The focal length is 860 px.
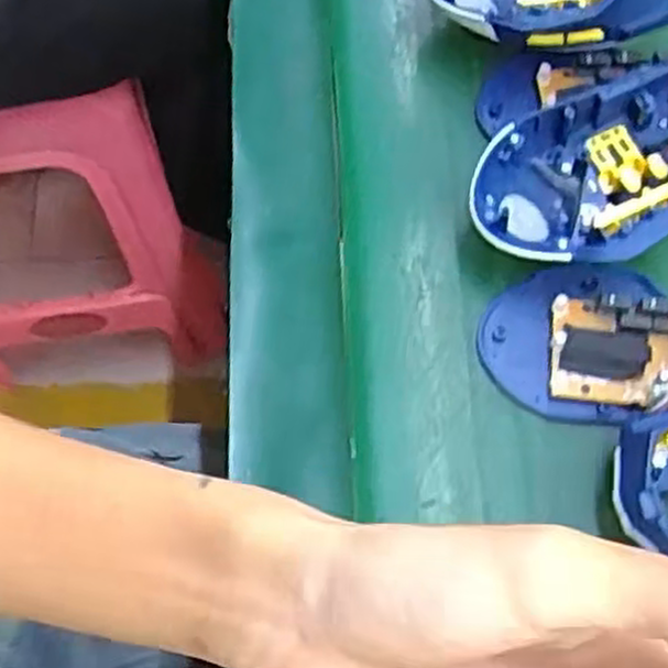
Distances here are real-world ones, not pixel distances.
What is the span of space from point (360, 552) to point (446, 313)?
0.615 feet

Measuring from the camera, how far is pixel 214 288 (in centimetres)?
105.0

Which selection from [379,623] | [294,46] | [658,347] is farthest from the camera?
[294,46]

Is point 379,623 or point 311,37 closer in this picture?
point 379,623

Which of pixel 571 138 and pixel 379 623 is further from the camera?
pixel 571 138

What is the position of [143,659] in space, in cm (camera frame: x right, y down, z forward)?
(-9.4, 16.1, 41.5)

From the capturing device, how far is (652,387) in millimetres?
354

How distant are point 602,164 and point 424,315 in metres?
0.10

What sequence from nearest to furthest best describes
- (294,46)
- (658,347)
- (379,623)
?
(379,623) → (658,347) → (294,46)

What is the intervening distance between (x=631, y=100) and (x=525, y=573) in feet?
0.86

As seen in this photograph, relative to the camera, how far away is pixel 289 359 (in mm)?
368

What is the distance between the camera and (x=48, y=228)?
3.921ft

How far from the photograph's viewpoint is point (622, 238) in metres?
0.35

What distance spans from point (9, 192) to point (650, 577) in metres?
1.23

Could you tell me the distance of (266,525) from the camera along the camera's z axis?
227 mm

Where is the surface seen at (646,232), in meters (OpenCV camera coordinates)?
(0.126, -0.040, 0.354)

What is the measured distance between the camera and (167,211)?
0.93 metres

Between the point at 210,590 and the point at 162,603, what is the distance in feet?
0.06

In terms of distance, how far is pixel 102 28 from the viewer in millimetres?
668

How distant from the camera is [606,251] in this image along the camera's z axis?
0.36 meters

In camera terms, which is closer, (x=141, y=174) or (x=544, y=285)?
(x=544, y=285)

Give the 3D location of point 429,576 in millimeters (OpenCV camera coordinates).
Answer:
(22, 56, 198)

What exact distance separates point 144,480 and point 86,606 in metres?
0.04
